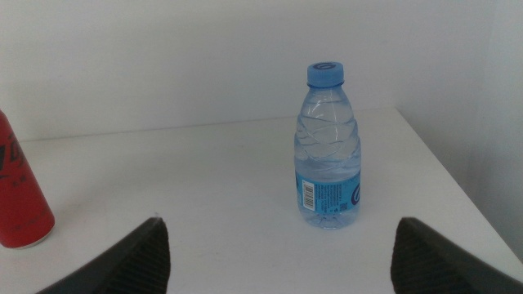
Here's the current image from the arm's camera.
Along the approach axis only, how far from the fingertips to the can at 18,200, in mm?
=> Approx. 240 mm
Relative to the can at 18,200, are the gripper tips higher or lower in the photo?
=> Lower
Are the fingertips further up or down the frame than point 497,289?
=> Up
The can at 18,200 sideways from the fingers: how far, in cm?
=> 26.0 cm left
